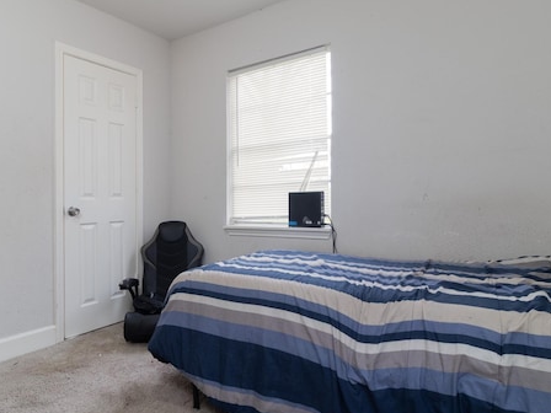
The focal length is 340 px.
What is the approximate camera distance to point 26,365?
6.90 feet

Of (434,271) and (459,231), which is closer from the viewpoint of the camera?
(434,271)

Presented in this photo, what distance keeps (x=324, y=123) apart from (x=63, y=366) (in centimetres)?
244

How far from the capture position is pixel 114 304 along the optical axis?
114 inches

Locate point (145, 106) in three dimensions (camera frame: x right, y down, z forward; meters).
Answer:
(-1.24, -0.95, 3.14)

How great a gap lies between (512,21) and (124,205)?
3067 mm

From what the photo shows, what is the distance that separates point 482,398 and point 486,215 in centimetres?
131

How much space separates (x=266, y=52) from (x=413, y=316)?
2.40m

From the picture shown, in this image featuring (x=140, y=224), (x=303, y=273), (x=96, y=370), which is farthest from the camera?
(x=140, y=224)

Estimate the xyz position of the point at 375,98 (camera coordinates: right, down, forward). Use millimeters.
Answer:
(695, -755, 2387)

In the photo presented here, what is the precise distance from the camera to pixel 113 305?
2.89 metres

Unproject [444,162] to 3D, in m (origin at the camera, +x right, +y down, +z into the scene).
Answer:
(1.06, -0.28, 2.18)

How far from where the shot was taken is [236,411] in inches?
58.3

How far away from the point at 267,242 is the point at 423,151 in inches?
53.9

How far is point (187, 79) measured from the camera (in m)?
3.28

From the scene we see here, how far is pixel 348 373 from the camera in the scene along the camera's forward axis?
1257mm

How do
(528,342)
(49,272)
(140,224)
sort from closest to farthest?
(528,342)
(49,272)
(140,224)

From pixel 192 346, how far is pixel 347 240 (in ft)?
4.41

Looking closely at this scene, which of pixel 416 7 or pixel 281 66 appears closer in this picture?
pixel 416 7

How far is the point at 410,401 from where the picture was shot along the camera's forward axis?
115 centimetres

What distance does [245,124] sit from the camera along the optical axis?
3026 mm

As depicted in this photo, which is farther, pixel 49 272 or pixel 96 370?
pixel 49 272

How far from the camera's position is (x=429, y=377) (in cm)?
113
